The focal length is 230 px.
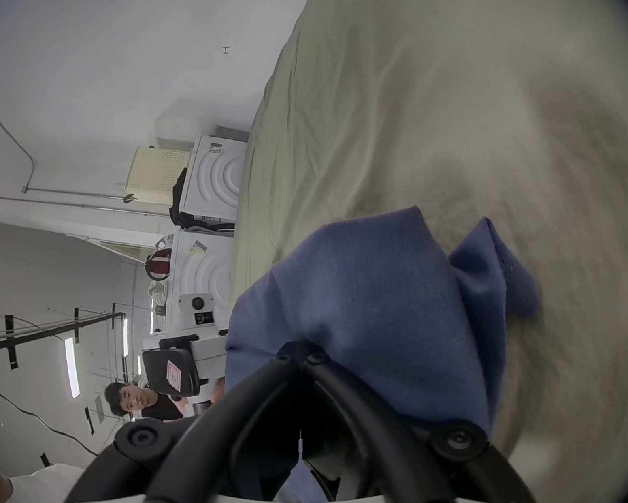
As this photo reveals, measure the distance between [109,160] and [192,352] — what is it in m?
2.508

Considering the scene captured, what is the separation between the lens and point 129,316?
2.910 m

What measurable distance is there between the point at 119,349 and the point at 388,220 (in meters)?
4.403

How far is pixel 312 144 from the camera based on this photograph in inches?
8.39

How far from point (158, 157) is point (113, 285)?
3.029 m

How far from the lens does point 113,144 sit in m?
1.314

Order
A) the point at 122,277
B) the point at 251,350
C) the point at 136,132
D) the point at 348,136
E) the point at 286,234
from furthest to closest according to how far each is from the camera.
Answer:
the point at 122,277, the point at 136,132, the point at 286,234, the point at 348,136, the point at 251,350

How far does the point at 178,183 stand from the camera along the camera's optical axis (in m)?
1.194

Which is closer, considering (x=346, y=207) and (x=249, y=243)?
(x=346, y=207)

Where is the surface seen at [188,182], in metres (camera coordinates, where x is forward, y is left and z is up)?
(1.159, 0.719, 0.397)

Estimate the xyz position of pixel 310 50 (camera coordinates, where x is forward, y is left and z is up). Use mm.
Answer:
(268, 1, 312)

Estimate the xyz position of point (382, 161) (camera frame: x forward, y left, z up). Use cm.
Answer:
(11.5, -3.8, 4.9)

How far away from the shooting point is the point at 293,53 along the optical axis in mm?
403

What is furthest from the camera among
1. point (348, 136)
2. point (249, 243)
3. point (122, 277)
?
point (122, 277)

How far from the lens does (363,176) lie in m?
0.130

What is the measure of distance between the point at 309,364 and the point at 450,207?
3.16 inches

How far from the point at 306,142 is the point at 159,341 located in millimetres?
241

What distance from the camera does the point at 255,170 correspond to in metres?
0.638

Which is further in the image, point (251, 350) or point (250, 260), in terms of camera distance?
point (250, 260)

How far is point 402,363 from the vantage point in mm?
68

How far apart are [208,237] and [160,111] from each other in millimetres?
951

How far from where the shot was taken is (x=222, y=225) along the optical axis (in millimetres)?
1266

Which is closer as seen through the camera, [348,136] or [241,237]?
[348,136]
